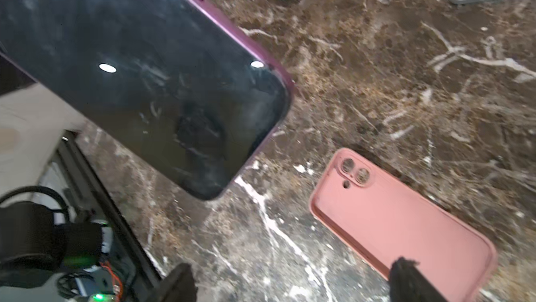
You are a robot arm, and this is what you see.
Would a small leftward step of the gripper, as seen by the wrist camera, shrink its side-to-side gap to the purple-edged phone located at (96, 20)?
yes
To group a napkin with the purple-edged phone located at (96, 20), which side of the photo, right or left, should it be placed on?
left
